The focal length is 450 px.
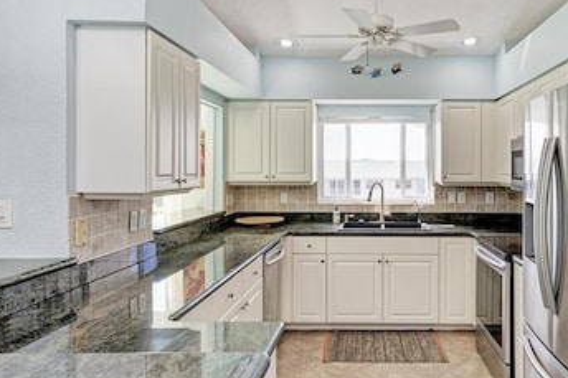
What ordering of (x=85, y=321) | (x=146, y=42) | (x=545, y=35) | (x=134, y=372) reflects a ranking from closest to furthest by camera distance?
1. (x=134, y=372)
2. (x=85, y=321)
3. (x=146, y=42)
4. (x=545, y=35)

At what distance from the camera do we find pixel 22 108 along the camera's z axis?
6.85ft

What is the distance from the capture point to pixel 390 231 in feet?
13.2

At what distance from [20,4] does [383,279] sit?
3215 millimetres

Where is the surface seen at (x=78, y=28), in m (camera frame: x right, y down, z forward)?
(-0.87, -0.71, 2.12)

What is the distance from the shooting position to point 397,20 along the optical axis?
137 inches

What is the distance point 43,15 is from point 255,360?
178 centimetres

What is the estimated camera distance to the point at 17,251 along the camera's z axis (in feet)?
6.97

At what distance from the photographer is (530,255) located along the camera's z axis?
2119mm

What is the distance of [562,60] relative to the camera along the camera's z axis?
2.50 m

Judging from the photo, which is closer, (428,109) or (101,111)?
(101,111)

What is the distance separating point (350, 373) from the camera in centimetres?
325

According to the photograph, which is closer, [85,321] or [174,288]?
[85,321]

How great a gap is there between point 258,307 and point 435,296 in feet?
5.44

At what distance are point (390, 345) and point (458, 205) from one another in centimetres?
164

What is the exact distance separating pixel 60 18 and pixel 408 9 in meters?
2.26

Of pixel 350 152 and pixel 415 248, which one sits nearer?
pixel 415 248

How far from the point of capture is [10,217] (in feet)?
6.92

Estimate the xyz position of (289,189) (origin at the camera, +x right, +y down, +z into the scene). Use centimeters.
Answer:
(10, -1, 487)

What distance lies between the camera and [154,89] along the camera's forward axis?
7.23ft

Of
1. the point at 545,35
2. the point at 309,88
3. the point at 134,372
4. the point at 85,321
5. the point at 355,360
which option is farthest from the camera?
the point at 309,88

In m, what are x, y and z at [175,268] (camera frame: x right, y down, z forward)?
(-0.56, 0.43, 2.63)

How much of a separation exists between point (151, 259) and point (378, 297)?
208cm
